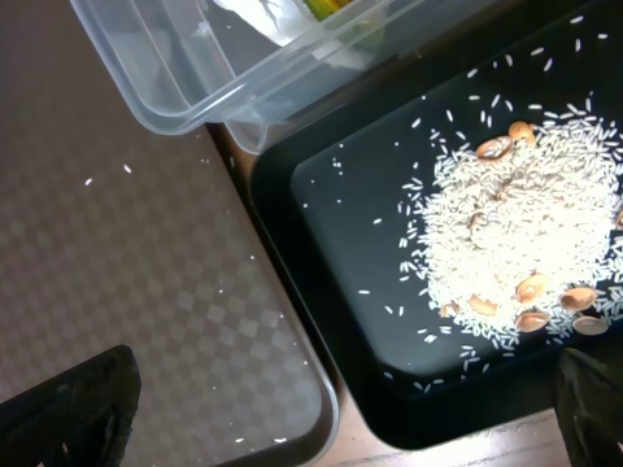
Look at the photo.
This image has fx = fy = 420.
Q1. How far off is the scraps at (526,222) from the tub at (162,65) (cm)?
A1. 21.3 centimetres.

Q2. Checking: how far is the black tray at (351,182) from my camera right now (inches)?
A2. 10.1 inches.

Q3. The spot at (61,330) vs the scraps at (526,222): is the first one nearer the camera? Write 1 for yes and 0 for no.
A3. 0

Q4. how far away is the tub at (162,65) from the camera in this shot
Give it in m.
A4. 0.220 metres.

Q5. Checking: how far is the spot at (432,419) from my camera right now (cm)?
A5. 24.8 centimetres.

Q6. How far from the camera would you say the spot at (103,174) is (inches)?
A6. 12.0 inches.

